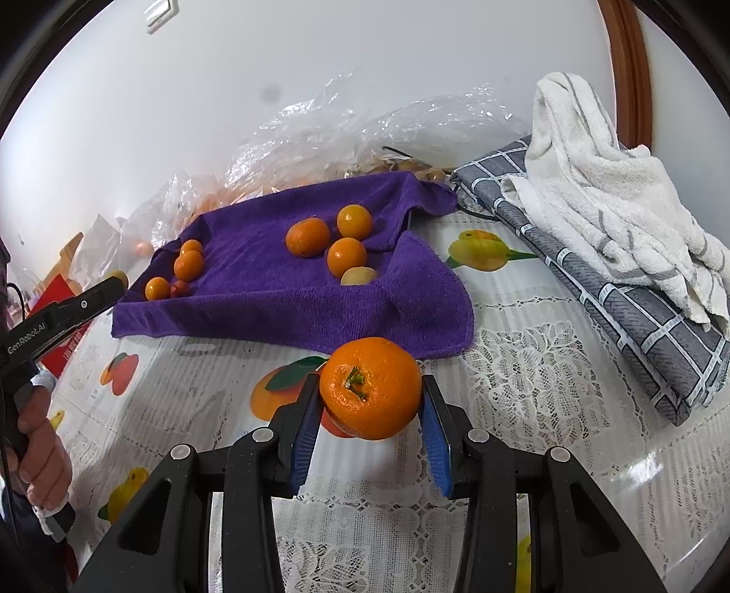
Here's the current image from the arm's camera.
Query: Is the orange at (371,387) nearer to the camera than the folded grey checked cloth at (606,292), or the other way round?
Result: That's the orange.
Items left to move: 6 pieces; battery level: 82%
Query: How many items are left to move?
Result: 6 pieces
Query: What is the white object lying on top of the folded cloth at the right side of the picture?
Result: It is a white towel with grey stripes.
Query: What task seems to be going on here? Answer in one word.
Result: Grasping
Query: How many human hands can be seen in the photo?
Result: One hand
